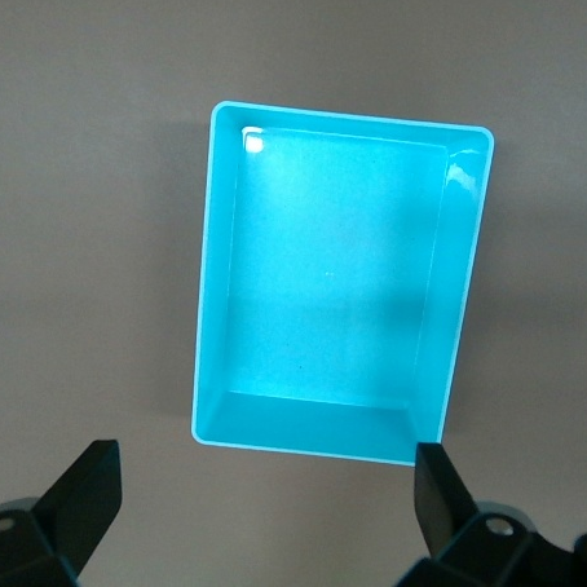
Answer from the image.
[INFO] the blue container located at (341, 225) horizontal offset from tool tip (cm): right: 5.6
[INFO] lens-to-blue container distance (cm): 54.1
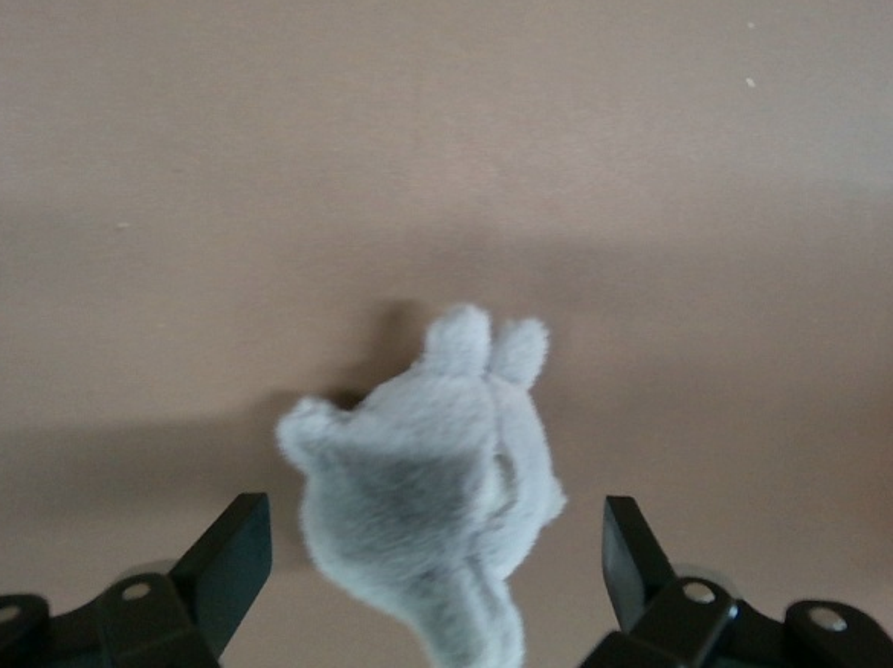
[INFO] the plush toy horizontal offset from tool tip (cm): left: 0.2
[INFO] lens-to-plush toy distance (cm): 18.2
